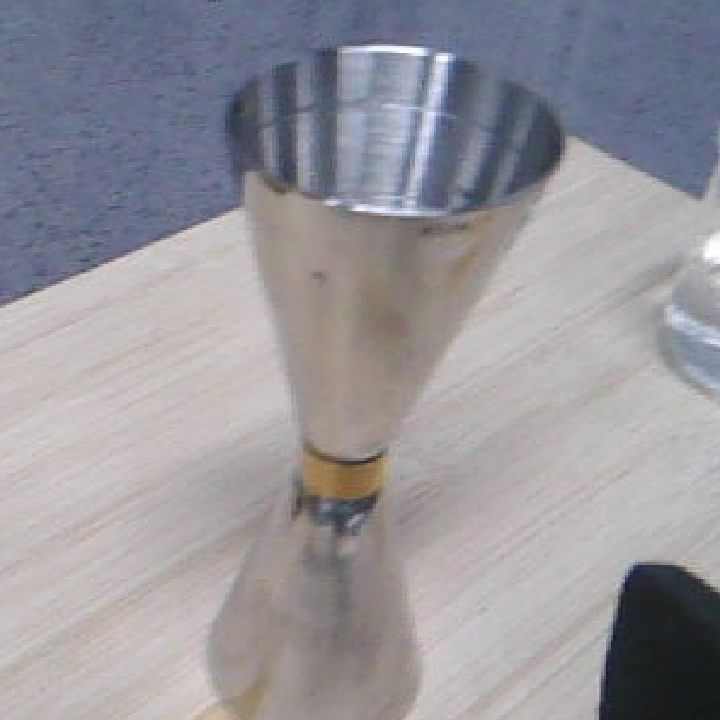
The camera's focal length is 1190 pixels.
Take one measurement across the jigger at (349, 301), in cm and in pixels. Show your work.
Physical span: about 12.4 cm
Endpoints: (238, 715), (418, 48)
Span in the image = sqrt((418 - 238)^2 + (715 - 48)^2) = 691 px
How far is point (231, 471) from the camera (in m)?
0.27
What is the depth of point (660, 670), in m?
0.10
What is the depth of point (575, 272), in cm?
33.5
